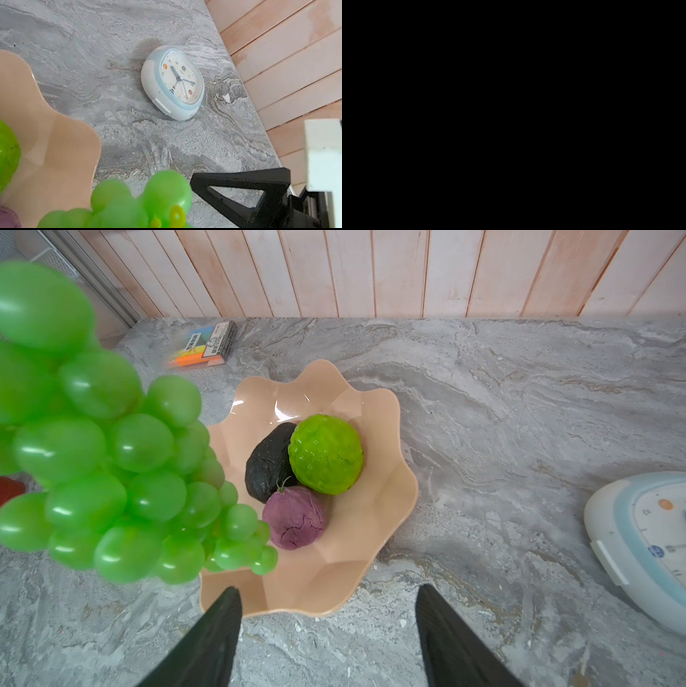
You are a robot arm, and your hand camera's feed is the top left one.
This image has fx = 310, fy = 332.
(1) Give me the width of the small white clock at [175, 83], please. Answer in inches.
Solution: It measures about 4.1 in.
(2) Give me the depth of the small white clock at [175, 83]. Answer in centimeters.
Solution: Around 44.2 cm.
